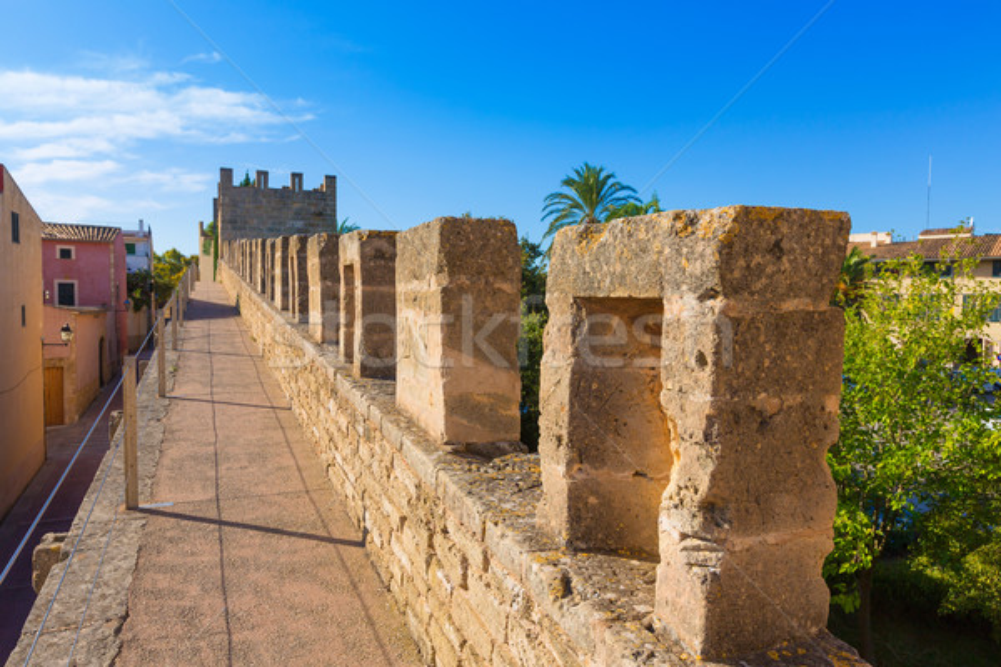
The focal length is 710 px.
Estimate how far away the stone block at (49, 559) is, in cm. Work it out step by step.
Edge pixels: (68, 534), (31, 583)
Physical span ≈ 39.3 cm
Span in the image = √((68 - 31)² + (583 - 534)²) = 61 px
Distance = focal length · physical span / span in the image = 710 · 39.3 / 61 = 457.4 cm
